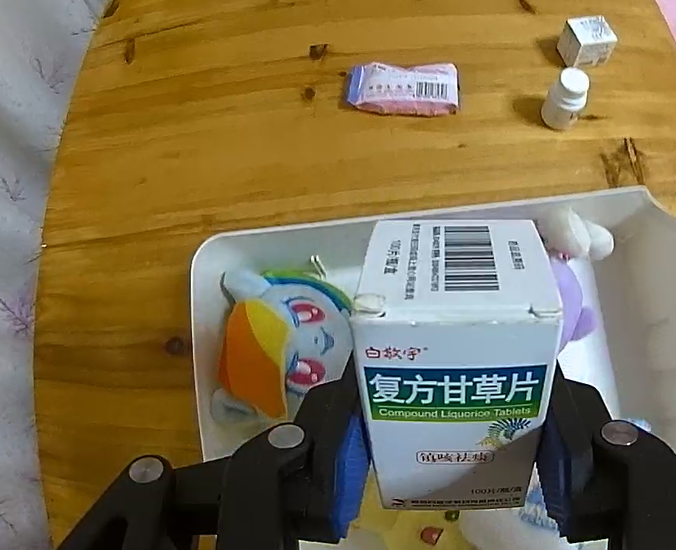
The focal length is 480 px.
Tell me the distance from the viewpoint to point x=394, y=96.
357 millimeters
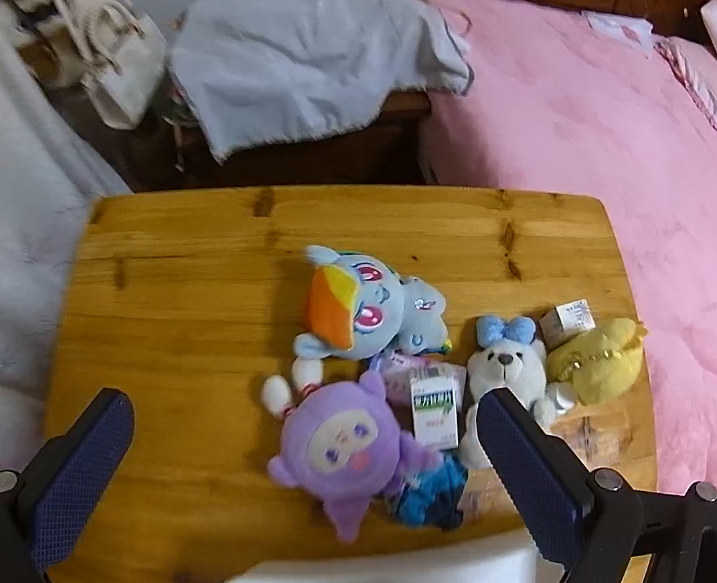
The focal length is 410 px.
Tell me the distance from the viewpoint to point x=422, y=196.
447 millimeters
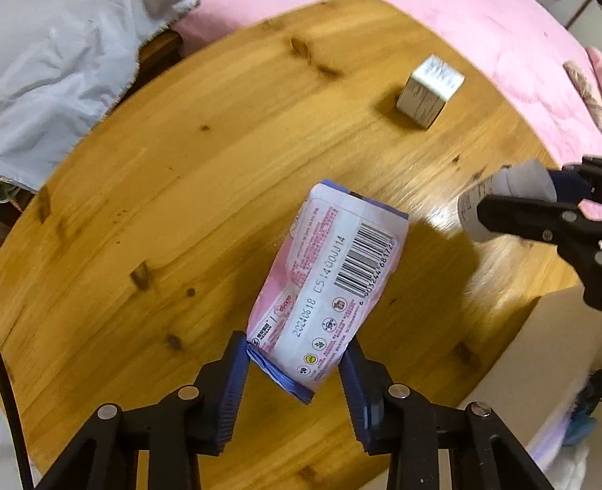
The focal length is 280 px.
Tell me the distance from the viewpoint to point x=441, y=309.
172 millimeters
